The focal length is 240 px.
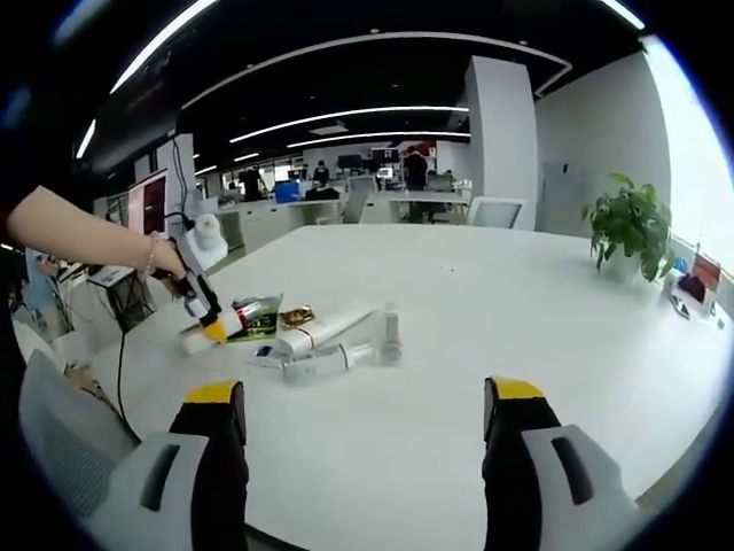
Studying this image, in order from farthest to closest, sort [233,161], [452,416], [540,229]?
[233,161]
[540,229]
[452,416]

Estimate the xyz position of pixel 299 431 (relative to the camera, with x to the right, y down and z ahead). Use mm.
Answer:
(-69, 168, 219)

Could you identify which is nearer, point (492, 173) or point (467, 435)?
point (467, 435)

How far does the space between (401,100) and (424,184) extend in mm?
1858

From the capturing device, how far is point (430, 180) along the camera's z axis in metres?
3.754

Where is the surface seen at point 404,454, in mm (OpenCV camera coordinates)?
(40, 174, 190)

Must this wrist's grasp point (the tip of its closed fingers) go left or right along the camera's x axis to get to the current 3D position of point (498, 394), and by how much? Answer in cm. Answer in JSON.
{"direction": "right", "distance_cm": 4.4}

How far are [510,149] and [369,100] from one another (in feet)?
9.971

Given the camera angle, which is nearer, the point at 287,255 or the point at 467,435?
the point at 467,435

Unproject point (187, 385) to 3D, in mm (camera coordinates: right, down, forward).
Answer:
(-263, 162, 265)

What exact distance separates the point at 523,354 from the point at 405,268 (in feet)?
1.274

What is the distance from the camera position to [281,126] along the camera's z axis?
4.501 meters

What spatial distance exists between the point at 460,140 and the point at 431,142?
31.71 inches

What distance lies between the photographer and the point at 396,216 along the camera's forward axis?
2708 mm

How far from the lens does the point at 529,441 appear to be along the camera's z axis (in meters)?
0.049

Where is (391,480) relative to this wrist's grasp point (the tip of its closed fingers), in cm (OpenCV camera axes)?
(1.4, 13.1, 3.5)

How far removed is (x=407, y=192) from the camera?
3.158 metres

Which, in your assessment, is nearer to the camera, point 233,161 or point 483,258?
point 483,258

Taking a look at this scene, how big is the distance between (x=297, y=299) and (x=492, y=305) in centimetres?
40.2

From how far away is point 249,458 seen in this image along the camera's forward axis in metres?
0.178

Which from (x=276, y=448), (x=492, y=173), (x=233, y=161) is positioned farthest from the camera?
(x=233, y=161)

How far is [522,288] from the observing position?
47.4 cm

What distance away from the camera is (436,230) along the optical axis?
1.009 metres

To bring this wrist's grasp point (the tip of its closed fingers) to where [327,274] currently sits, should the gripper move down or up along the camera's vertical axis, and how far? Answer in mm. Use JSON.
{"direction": "up", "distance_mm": 59}

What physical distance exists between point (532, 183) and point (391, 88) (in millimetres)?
2896

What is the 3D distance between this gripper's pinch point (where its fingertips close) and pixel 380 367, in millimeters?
194

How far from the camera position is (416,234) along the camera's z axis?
95.2cm
